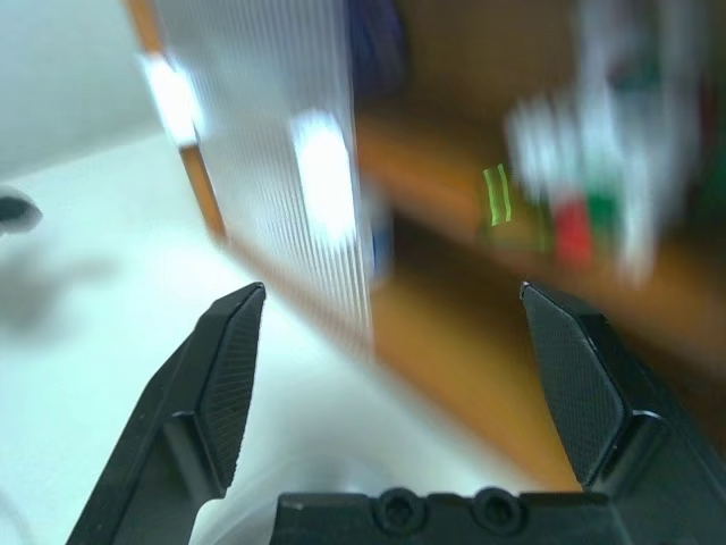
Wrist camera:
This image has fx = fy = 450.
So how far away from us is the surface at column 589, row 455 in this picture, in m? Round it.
0.08m
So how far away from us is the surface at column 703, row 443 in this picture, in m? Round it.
0.06m
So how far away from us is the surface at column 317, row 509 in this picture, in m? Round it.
0.06m
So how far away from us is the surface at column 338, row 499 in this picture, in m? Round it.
0.06m
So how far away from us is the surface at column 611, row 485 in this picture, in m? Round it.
0.07m
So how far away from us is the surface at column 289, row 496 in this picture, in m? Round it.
0.06m
